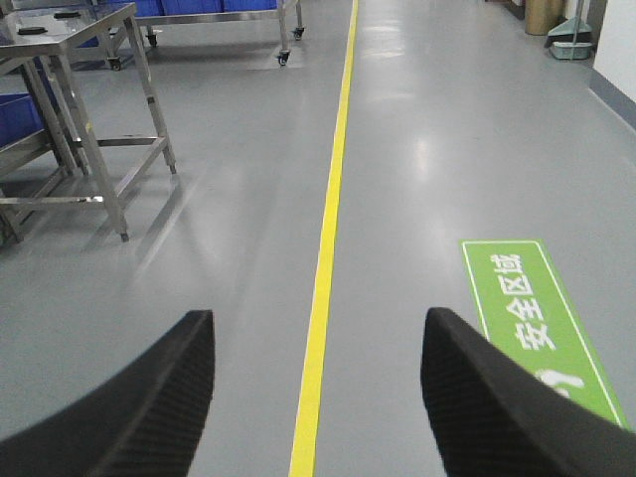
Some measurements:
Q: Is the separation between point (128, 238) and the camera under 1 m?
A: No.
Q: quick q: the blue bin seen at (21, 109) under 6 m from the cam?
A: Yes.
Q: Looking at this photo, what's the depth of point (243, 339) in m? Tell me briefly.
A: Point (243, 339) is at a depth of 1.51 m.
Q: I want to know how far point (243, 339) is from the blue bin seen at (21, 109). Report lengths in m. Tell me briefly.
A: From point (243, 339) to the blue bin seen at (21, 109) it is 1.64 m.
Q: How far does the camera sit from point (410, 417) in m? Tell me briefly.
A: The camera is separated from point (410, 417) by 1.25 m.
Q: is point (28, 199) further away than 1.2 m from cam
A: Yes.
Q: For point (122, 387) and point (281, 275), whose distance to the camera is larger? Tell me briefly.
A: In this photo, of point (122, 387) and point (281, 275), the more distant one is point (281, 275).
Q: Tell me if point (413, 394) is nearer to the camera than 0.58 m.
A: No.
